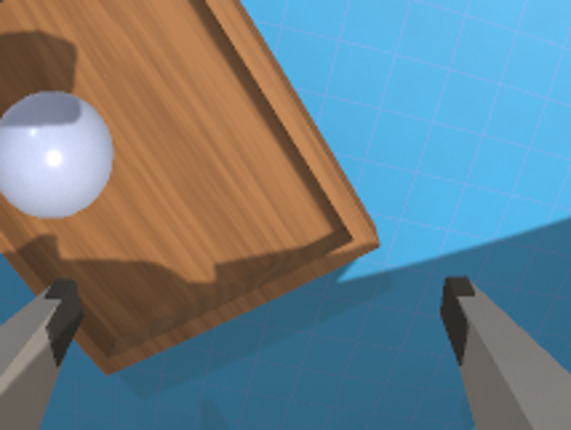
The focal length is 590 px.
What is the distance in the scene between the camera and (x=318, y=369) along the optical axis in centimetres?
23.9

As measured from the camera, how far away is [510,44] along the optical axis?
0.179 meters

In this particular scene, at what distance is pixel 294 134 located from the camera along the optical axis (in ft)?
0.584

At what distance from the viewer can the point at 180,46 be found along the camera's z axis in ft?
0.589

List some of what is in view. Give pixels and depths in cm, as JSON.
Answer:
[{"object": "tray", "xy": [169, 108], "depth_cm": 18.8}, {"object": "ball", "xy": [52, 156], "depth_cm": 15.7}]

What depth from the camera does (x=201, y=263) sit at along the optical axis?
8.41 inches

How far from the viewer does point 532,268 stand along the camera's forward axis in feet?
0.709

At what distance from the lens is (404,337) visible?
231 mm
